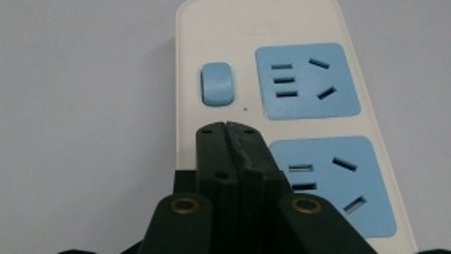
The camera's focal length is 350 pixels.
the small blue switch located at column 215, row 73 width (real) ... 12mm
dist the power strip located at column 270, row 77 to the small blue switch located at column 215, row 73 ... 21mm
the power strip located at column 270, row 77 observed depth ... 131mm
